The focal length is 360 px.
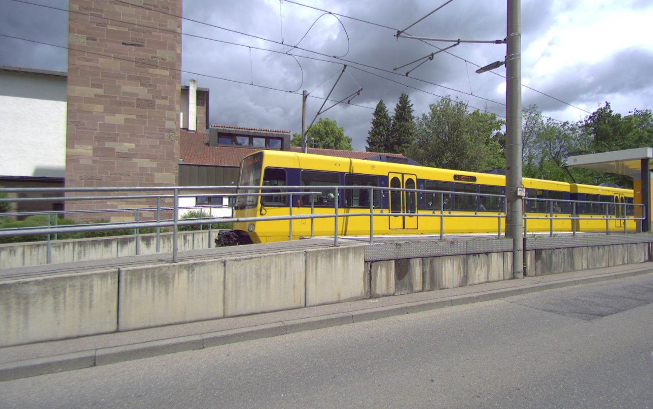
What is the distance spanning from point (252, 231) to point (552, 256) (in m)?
8.00

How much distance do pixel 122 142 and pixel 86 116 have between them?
2.03 m

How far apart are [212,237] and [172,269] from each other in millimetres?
9322

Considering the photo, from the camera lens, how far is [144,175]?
1890 cm

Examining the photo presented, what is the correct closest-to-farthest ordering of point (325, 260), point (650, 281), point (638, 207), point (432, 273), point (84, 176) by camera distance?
1. point (325, 260)
2. point (432, 273)
3. point (650, 281)
4. point (638, 207)
5. point (84, 176)

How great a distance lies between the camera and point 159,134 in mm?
19189

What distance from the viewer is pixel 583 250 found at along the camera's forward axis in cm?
961

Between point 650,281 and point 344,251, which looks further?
point 650,281

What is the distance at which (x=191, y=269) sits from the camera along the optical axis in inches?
174

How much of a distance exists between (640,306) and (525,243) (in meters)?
2.37

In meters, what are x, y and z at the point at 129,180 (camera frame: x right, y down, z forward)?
(-10.28, -1.22, 18.65)

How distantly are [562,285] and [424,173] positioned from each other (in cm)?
738

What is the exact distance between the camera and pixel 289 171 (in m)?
11.3

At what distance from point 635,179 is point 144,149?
2122 centimetres

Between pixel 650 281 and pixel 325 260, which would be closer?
pixel 325 260

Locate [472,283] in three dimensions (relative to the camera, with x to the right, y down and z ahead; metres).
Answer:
(2.92, 1.51, 7.19)

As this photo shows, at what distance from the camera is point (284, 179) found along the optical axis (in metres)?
11.1

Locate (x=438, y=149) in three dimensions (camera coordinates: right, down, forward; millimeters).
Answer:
(8294, -3909, 26884)

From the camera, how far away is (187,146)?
27.5 m

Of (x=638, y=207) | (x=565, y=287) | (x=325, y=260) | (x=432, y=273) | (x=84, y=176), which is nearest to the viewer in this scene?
(x=325, y=260)

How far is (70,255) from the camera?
1101 centimetres

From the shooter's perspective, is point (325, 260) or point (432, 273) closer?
point (325, 260)

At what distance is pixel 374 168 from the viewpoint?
42.9 ft
